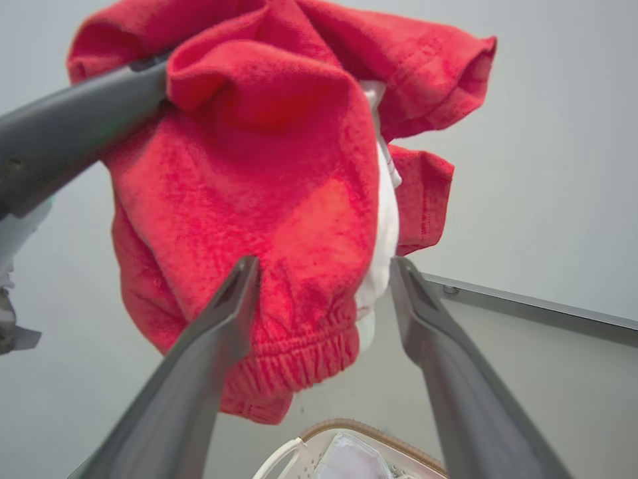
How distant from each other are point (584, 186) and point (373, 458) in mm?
498

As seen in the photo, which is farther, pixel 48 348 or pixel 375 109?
pixel 48 348

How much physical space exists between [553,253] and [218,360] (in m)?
0.660

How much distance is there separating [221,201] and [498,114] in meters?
0.533

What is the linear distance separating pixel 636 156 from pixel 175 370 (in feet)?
2.028

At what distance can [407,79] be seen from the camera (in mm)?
113

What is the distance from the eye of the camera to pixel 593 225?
516mm

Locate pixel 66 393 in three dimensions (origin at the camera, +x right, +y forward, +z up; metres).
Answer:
(-0.379, 0.470, -0.231)

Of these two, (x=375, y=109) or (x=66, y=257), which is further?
(x=66, y=257)

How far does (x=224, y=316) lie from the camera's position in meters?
0.083

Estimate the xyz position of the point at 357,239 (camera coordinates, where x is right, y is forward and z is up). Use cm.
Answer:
(1.3, 10.8, 0.0)

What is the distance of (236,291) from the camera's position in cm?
9.2

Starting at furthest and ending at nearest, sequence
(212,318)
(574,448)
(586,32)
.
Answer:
(574,448) → (586,32) → (212,318)

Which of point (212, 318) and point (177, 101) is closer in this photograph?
point (212, 318)

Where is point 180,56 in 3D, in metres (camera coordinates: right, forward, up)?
(-0.046, 0.105, 0.060)

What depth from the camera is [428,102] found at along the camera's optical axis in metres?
0.116

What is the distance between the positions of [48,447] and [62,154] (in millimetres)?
600

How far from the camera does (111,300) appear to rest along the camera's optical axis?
50.0 centimetres

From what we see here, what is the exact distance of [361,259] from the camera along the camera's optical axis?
4.19 inches

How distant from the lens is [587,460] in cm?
46.0

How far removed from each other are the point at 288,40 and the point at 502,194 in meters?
0.561

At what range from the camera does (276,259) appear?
0.369ft

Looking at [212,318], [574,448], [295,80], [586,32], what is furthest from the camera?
[574,448]
